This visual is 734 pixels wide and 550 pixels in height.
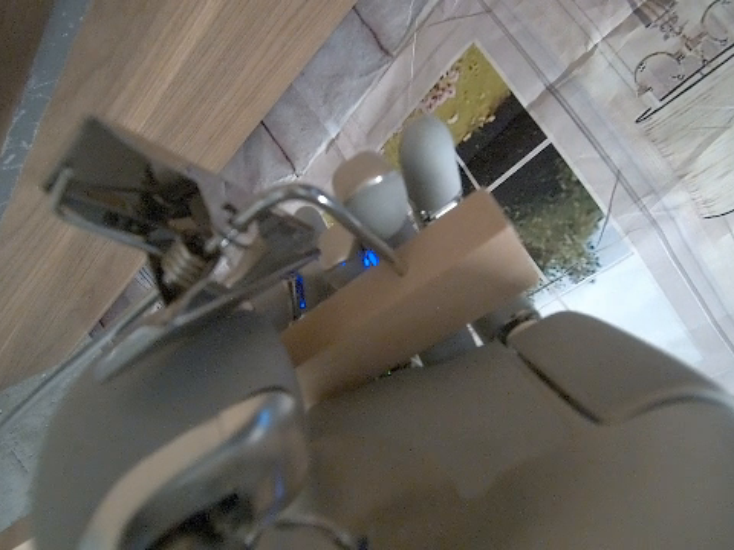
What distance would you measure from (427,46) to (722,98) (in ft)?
0.867

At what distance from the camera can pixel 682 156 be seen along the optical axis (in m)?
0.300

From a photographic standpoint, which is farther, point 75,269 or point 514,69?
point 75,269

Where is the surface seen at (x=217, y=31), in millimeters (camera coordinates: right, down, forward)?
(-137, -205, 314)

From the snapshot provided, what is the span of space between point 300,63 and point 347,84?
2.57 inches

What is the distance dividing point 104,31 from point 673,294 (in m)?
0.544

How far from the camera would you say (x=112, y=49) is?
10.32 inches

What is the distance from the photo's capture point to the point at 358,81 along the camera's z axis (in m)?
0.433

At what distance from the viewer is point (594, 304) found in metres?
0.366

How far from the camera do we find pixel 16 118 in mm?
255

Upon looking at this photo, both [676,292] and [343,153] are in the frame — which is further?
[343,153]

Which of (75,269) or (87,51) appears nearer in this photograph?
(87,51)

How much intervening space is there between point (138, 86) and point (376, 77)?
0.256 m

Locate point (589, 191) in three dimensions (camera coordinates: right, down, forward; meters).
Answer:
(0.212, -0.073, 0.332)

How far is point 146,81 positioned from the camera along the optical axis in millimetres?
305

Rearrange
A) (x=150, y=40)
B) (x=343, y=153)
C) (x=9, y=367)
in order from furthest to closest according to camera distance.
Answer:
(x=9, y=367) → (x=343, y=153) → (x=150, y=40)

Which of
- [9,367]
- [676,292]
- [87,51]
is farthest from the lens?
[9,367]

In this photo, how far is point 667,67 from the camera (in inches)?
11.71

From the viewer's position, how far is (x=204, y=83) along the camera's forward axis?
13.93 inches

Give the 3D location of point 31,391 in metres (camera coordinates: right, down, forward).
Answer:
(-0.714, 0.229, 0.702)

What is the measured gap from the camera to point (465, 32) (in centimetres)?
36.6

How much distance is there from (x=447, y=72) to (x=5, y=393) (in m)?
0.973

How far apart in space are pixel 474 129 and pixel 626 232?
0.174 m
